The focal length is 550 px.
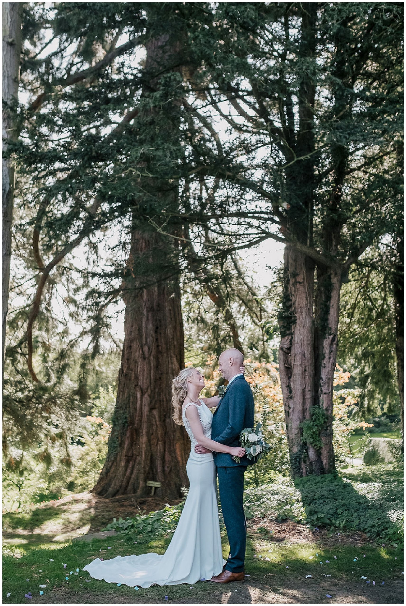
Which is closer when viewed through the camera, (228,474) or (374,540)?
(228,474)

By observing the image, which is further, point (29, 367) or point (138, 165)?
point (29, 367)

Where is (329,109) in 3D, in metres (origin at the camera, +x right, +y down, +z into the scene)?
(1.50, -2.29, 6.53)

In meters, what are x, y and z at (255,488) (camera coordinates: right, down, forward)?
(0.75, 2.64, 7.84)

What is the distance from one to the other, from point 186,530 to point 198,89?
5130 mm

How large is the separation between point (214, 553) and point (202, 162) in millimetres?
4398

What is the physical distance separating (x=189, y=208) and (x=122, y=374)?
4.00 metres

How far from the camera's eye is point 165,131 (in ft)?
23.2

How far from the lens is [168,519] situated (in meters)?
6.78

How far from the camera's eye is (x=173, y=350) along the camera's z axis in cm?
996

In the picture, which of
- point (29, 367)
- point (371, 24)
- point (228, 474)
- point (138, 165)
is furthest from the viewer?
point (29, 367)

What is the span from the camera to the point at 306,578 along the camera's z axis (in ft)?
15.2

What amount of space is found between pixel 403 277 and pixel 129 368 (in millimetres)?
4910

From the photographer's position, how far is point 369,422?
23688 millimetres

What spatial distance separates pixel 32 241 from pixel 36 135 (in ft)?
12.6

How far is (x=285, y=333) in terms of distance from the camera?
26.3ft

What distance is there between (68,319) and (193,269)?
465 centimetres

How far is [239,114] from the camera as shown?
314 inches

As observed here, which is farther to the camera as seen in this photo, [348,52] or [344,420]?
[344,420]

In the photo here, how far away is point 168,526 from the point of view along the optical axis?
6.57 meters

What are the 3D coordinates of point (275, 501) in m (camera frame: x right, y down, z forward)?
(0.90, 2.45, 6.79)

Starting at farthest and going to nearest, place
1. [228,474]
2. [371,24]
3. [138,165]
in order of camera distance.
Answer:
[138,165], [371,24], [228,474]

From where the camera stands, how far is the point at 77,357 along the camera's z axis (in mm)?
10766
